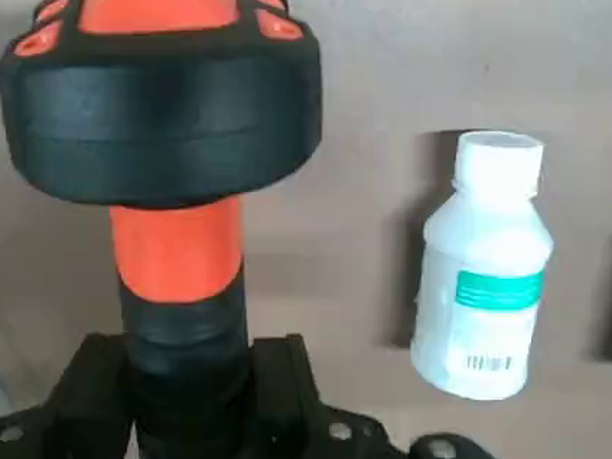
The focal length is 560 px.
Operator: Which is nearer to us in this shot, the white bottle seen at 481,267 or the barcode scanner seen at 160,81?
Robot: The barcode scanner
